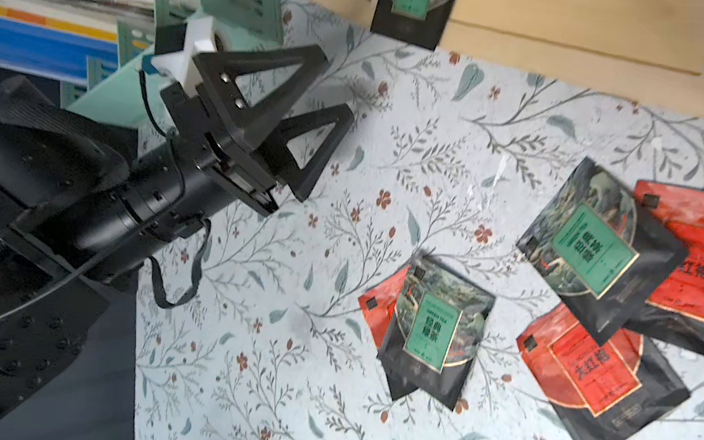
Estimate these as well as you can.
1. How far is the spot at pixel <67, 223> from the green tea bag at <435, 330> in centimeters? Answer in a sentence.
It's about 25.8 cm.
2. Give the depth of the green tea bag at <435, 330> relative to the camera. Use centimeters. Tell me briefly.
Around 37.0 cm.
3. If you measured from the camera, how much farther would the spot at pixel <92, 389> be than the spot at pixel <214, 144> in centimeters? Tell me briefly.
About 39.5 cm further away.
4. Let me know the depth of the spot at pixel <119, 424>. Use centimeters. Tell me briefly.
Maybe 74.8 cm.
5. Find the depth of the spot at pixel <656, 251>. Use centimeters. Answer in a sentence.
That's 25.4 cm.
